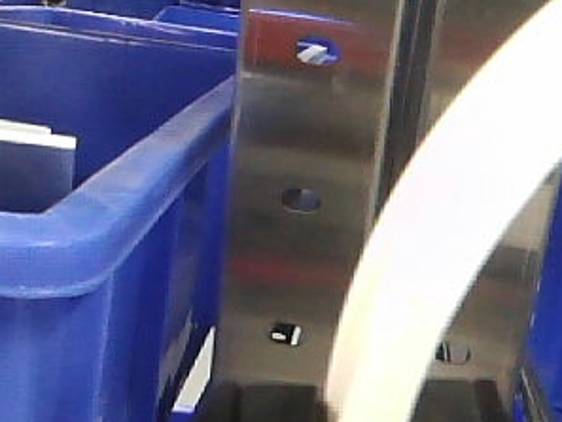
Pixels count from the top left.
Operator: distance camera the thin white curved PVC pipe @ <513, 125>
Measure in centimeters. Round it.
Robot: ~9 cm
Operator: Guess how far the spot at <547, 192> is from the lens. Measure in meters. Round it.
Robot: ~0.32 m
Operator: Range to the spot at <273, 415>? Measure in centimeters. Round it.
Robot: ~10 cm
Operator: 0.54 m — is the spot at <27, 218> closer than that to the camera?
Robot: Yes
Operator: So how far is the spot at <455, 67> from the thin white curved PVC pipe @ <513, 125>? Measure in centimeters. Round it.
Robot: ~20 cm
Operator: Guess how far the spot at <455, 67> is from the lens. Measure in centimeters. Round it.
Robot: ~28 cm
